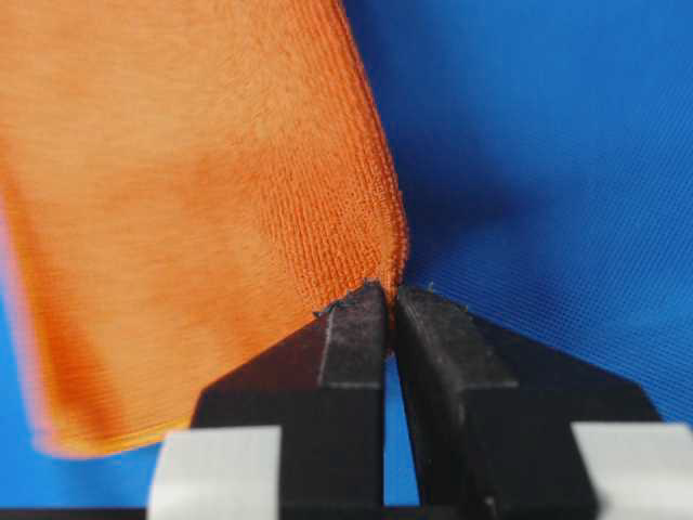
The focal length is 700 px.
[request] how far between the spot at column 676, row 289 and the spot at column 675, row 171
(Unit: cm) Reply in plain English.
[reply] The distance of the spot at column 676, row 289 from the spot at column 675, row 171 is about 3.6 centimetres.
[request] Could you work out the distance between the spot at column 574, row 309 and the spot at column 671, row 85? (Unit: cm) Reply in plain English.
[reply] As the crow flies, the spot at column 574, row 309 to the spot at column 671, row 85 is 7.5 centimetres.
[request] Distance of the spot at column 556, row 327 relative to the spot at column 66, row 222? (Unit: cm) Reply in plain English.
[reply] The direct distance between the spot at column 66, row 222 and the spot at column 556, row 327 works out to 15.4 centimetres.
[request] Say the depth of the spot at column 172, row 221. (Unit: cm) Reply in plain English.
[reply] The depth of the spot at column 172, row 221 is 21.7 centimetres.
